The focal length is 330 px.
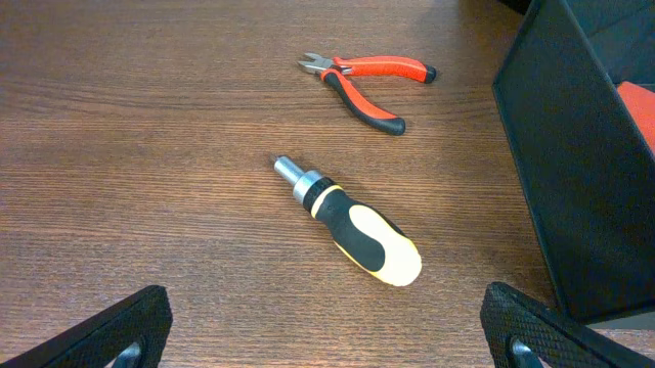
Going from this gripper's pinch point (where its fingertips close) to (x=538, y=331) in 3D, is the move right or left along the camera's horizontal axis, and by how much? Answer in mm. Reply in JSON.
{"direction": "right", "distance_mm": 46}

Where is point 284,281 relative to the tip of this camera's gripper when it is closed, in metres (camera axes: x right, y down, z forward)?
(-0.025, 0.023, 0.098)

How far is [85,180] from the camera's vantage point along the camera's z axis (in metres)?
0.234

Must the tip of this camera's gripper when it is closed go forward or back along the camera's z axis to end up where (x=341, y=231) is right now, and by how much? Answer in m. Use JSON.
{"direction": "forward", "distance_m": 0.086}

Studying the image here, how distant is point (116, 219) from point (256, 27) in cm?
21.2

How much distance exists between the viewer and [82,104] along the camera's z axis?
10.71 inches

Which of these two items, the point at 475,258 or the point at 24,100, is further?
the point at 24,100

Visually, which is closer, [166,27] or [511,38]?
[511,38]

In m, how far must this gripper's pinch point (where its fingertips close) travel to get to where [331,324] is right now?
0.096

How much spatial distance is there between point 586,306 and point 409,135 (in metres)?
0.144

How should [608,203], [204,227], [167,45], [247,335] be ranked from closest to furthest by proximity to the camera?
[608,203] → [247,335] → [204,227] → [167,45]

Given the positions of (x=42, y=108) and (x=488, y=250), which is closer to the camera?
(x=488, y=250)

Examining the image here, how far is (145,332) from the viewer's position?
0.273 feet

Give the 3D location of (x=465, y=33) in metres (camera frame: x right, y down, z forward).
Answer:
(0.125, -0.139, 0.301)

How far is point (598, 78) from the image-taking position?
0.515 feet

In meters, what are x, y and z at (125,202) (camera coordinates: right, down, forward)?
(-0.138, 0.012, 0.224)

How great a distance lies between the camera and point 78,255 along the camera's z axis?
20.6 centimetres

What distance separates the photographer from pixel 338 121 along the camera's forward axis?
9.98 inches

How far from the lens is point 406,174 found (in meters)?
0.227

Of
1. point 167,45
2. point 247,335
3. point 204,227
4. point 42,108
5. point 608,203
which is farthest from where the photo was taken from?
point 167,45

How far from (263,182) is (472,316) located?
0.496 ft

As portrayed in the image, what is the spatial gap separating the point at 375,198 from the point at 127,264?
0.524 ft

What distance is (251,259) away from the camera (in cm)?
20.1

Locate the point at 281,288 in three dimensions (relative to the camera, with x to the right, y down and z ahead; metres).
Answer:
(-0.027, 0.060, 0.192)

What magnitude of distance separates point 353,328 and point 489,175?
136 millimetres

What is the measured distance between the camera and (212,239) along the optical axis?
0.683ft
